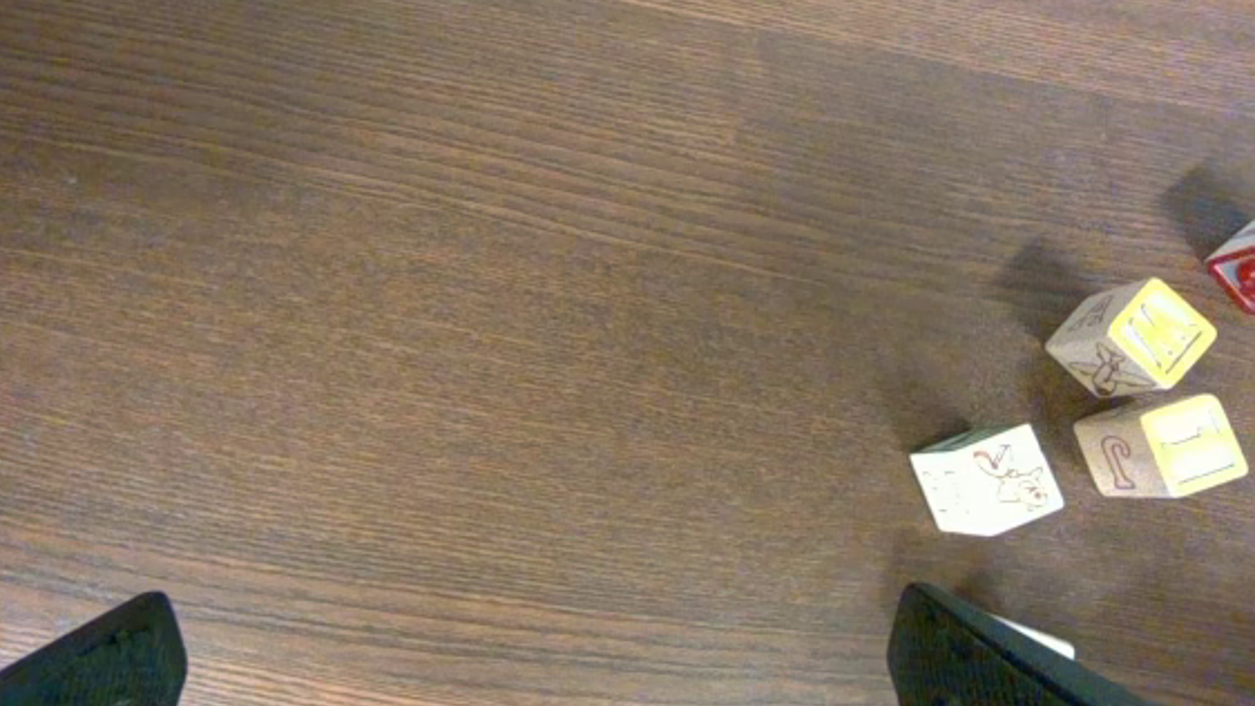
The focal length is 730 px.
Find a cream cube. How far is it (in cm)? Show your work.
Pixel: (983, 472)
Opposite edges: (968, 435), (1007, 530)
Span in pixels = √((1007 − 968)² + (530 − 435)²) = 103 px
Actual span ≈ 3.4 cm
Depth = focal length × actual span ÷ span in pixels = 730 × 3.4 ÷ 103 = 24.1 cm
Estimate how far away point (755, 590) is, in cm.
26.3
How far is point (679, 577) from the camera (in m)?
0.26
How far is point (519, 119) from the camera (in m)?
0.29
